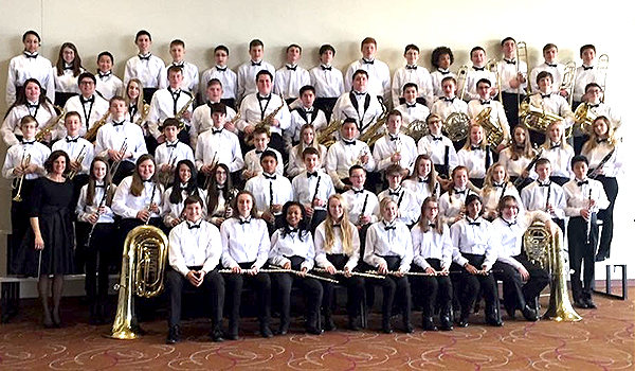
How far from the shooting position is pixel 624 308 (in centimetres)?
638

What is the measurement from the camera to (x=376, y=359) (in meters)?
4.55

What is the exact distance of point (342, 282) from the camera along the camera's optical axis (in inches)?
223

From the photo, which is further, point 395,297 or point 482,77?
point 482,77

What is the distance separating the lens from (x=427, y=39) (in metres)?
8.30

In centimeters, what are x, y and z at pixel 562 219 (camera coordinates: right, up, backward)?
(221, -31, -672)

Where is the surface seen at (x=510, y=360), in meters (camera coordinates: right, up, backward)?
(1.17, -1.06, -4.51)

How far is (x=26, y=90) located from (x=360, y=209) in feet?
10.3

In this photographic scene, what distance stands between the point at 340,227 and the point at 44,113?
118 inches

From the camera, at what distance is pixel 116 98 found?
6641mm

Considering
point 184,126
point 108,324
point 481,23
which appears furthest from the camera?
point 481,23

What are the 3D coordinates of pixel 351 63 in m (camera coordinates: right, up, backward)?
(0.38, 1.34, -8.17)

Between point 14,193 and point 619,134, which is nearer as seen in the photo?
point 14,193

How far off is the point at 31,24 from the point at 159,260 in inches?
134

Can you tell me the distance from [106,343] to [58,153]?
1.61 m

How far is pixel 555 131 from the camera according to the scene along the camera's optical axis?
711cm

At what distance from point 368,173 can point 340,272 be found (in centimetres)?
171

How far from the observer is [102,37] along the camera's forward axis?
7.61m

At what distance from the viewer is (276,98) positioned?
23.9 ft

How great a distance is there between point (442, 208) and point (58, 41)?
13.6 feet

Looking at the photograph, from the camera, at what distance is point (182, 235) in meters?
5.38

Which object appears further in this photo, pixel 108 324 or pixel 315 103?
pixel 315 103

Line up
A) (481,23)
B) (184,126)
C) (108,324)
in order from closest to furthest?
(108,324) → (184,126) → (481,23)
